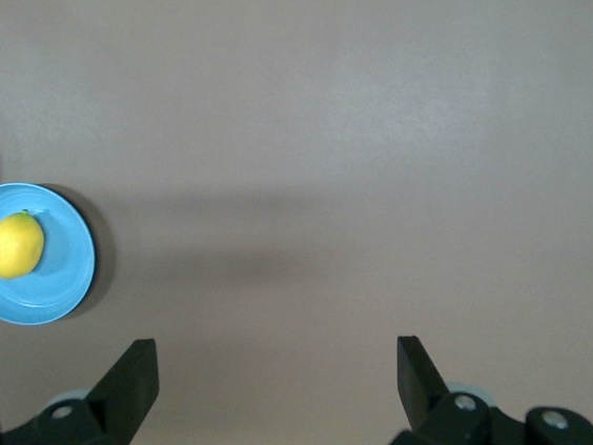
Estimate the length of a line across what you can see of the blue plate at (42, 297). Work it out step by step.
Real size ≈ 19.6 cm
Opposite edges: (30, 184), (30, 324)
Apparent size = 324 − 184 = 140 px
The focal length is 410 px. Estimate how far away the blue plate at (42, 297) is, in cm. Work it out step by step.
Depth = focal length × real size / apparent size = 410 × 19.6 / 140 = 57.4 cm
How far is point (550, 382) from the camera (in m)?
0.558
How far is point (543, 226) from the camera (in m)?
0.534
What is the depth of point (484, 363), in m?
0.560
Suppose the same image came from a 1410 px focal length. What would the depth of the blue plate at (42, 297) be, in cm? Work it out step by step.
Depth = focal length × real size / apparent size = 1410 × 19.6 / 140 = 197.4 cm
